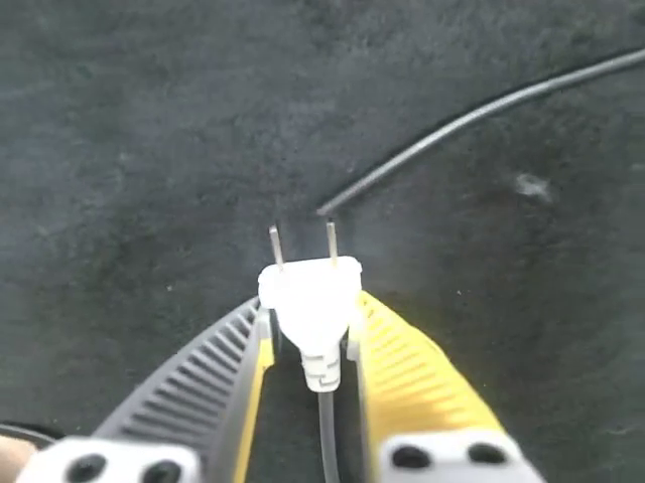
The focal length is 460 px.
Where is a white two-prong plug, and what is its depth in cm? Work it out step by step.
Position in the image: (312, 294)
Edge pixels: (266, 307), (358, 307)
Size in pixels = 358 - 266 = 92 px
True size ≈ 2.4 cm
Distance = focal length * true size / size in pixels = 460 * 2.4 / 92 = 12.0 cm
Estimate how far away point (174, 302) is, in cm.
12.8
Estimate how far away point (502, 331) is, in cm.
13.5
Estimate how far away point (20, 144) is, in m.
0.108
